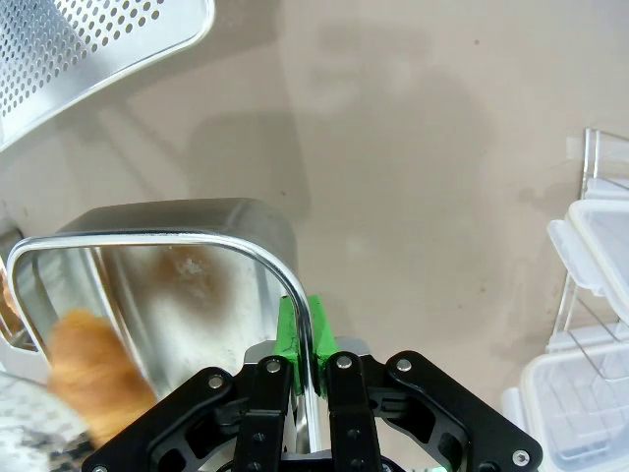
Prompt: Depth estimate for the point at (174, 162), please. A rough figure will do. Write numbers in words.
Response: Three hundred millimetres.

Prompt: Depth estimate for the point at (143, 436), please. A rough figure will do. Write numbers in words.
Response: Seventy-six millimetres.

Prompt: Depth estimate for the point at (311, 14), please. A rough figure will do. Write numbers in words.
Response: Two hundred thirty-five millimetres.

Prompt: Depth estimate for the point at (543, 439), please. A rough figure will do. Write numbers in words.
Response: Two hundred sixteen millimetres.

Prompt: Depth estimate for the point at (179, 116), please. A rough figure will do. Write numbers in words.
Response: Two hundred eighty-three millimetres.

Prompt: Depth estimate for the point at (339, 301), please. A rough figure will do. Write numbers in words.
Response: Three hundred twenty-seven millimetres.

